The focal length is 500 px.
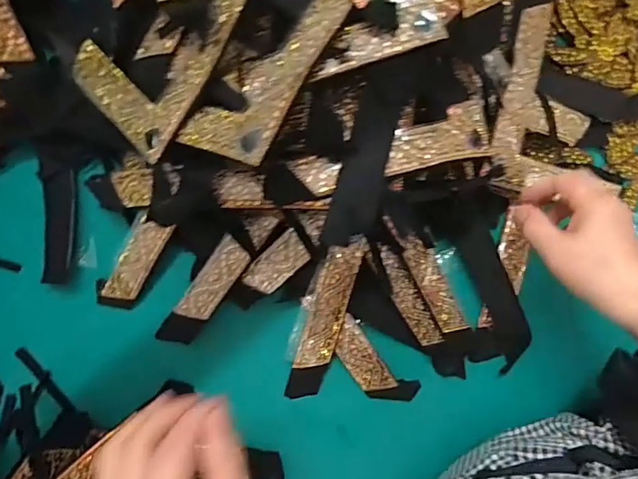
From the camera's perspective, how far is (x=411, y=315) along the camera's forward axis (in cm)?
42.8

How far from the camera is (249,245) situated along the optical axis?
1.382ft

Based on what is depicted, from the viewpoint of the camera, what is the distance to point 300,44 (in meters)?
0.323

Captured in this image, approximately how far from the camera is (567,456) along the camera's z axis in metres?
0.316

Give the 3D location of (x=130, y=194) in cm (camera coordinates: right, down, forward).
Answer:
(-15.1, -3.7, 42.5)

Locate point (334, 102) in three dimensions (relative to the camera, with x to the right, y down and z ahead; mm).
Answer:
(13, -100, 361)

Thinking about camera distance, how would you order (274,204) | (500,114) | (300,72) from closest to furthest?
(300,72) < (274,204) < (500,114)

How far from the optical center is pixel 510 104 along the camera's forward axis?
38.6 cm

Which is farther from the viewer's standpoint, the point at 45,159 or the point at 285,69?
the point at 45,159

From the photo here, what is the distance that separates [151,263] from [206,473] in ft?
0.708

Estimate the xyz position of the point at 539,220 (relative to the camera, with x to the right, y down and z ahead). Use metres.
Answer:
(0.165, -0.014, 0.354)

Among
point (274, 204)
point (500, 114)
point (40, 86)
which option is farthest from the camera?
point (40, 86)

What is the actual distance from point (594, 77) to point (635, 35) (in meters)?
0.053

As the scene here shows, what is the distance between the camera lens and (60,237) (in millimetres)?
468

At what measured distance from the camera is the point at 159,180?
37.3cm

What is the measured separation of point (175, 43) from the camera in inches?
14.50

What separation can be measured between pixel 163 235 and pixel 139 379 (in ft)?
0.415

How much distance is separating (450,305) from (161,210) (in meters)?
0.251

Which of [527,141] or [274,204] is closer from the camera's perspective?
[274,204]

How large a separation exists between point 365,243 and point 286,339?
0.379 feet

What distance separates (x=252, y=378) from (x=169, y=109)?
235mm

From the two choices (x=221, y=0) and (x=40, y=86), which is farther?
(x=40, y=86)

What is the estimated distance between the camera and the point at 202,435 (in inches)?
11.34
